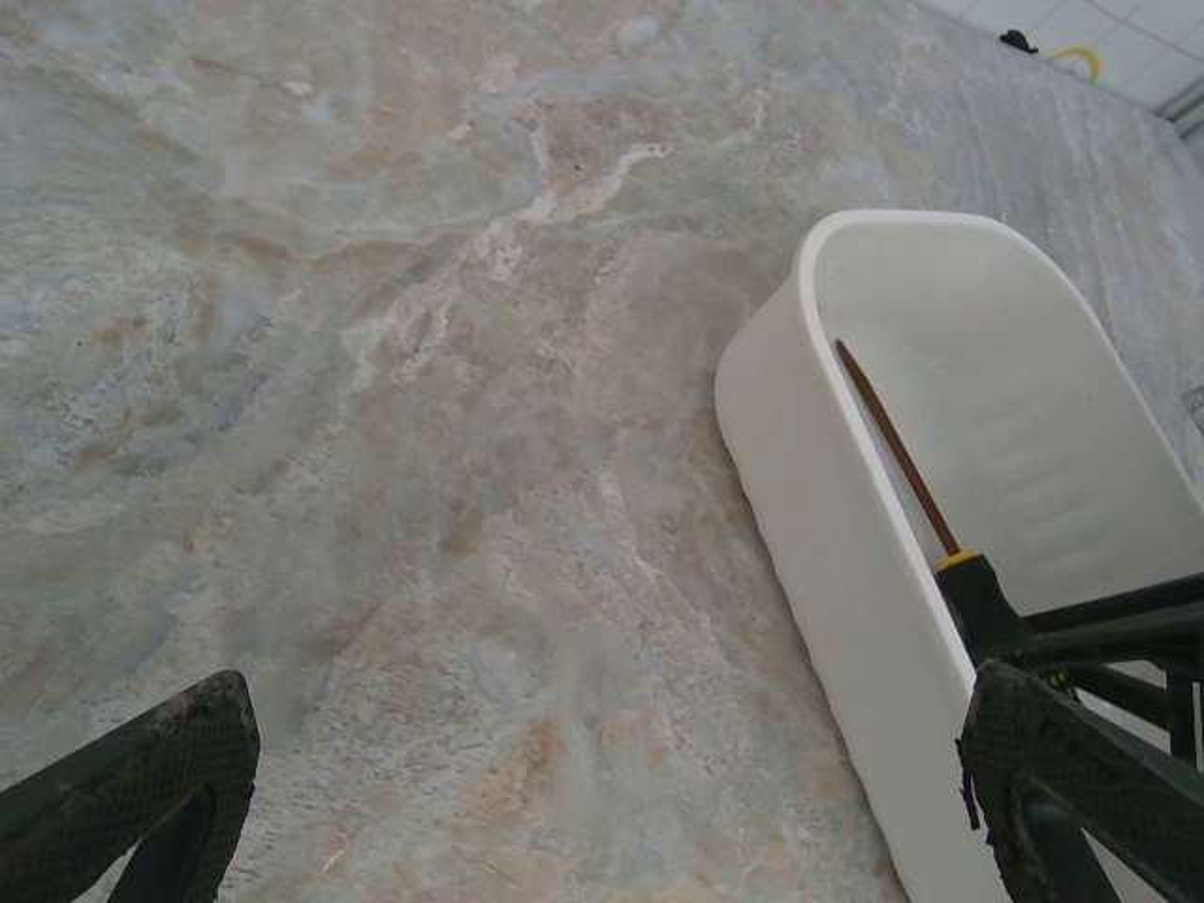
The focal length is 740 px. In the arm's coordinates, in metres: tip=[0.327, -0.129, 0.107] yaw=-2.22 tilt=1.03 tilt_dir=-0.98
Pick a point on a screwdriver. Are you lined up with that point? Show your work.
Screwdriver: pixel (967, 582)
Spot straight below the gripper: (409, 762)
Offset right in the image ≈ 0.190 m
Offset up in the image ≈ 0.064 m
Image right, in the arm's axes = (cos(yaw), sin(yaw)) = (cos(-2.22), sin(-2.22)) = (-0.605, -0.797)
Image up, in the arm's axes = (-sin(yaw), cos(yaw)) = (0.797, -0.605)
Move = offset right × image right + offset up × image up = 0.190 × (-0.605, -0.797) + 0.064 × (0.797, -0.605) = (-0.064, -0.190) m
New position = tip + move = (0.327, -0.129) + (-0.064, -0.190) = (0.263, -0.319) m
Distance to move = √((-0.064)² + (-0.190)²) = 0.200 m
Lined up (within 0.02 m)? 0.200 ≥ 0.02, so no
